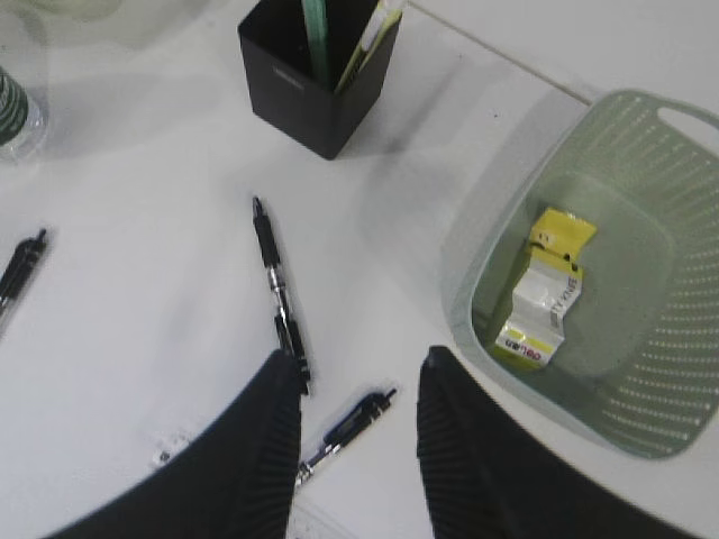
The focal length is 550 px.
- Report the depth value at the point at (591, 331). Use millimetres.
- 399 mm
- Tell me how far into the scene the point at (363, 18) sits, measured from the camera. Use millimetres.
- 358 mm
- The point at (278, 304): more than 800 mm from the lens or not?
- No
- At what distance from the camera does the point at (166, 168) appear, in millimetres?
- 404 mm
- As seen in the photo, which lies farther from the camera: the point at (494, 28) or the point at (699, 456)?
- The point at (494, 28)
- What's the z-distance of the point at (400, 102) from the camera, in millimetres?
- 435 mm
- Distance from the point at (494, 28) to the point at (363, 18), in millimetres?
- 154 mm
